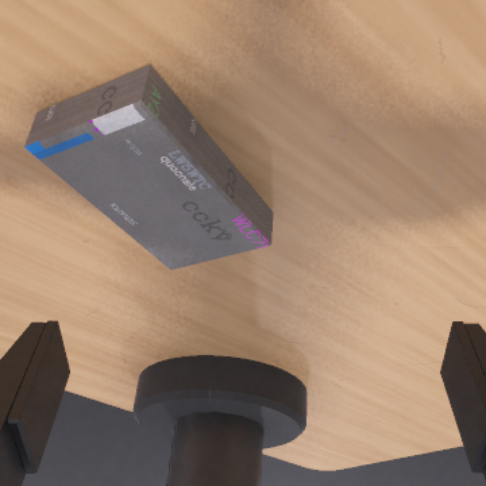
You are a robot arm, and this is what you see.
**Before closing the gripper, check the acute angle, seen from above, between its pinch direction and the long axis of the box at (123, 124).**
61°.

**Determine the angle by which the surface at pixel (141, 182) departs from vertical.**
90°.

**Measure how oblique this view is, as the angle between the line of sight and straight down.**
56°.

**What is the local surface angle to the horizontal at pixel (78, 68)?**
0°.

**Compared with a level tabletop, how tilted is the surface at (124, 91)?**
90°.

